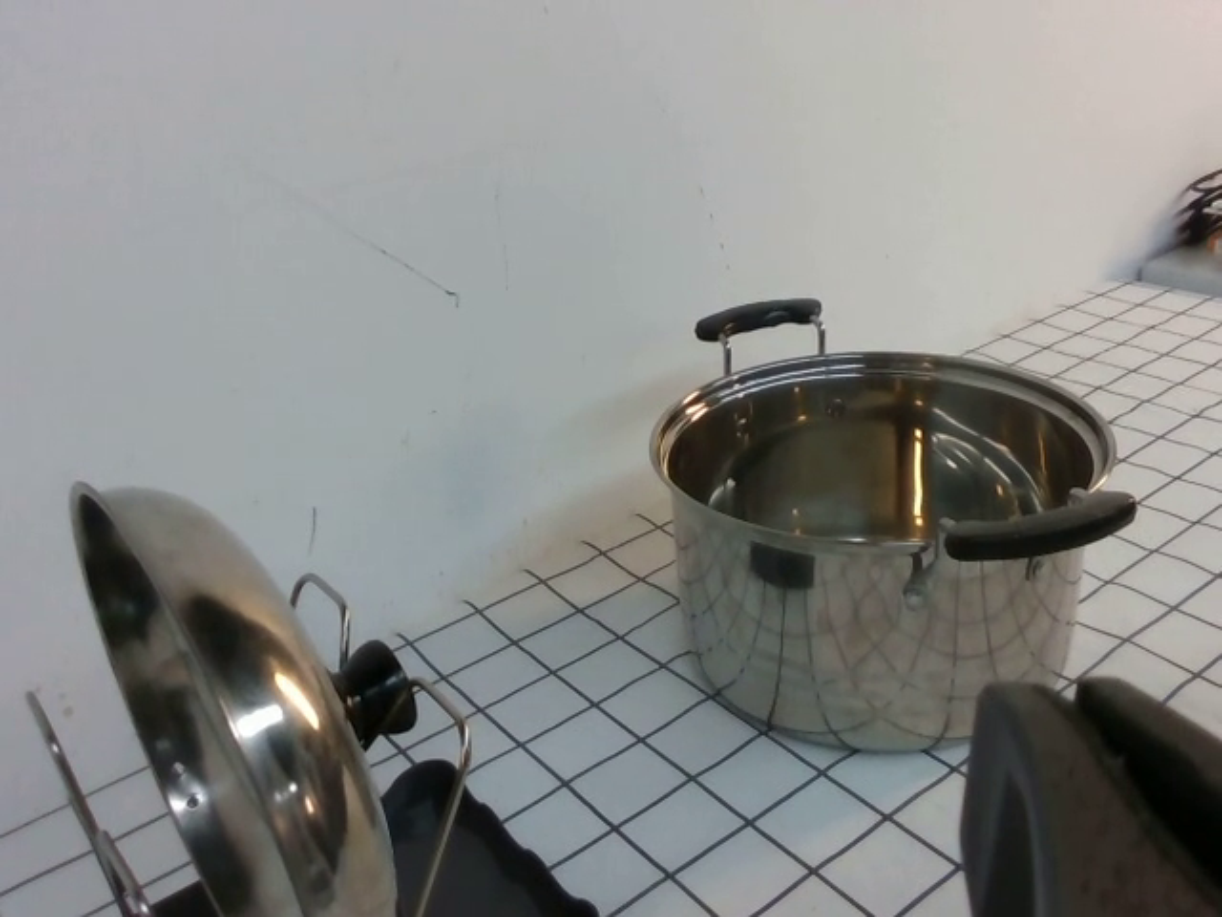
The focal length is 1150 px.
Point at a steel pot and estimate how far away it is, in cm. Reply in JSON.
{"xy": [888, 514], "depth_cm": 67.9}
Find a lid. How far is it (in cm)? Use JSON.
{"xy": [239, 715], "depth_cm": 32.2}
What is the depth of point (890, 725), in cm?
56.1
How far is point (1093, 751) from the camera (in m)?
0.094
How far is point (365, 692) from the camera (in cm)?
41.4
